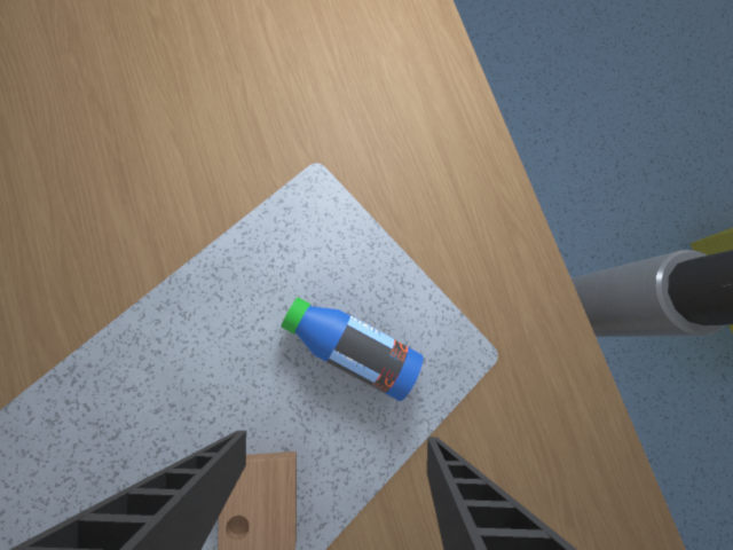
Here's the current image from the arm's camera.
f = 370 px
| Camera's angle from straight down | 12 degrees |
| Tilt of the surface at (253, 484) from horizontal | 0 degrees |
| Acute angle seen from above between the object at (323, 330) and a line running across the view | 28 degrees |
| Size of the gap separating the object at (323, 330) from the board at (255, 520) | 3 inches |
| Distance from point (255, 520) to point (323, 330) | 6 inches |
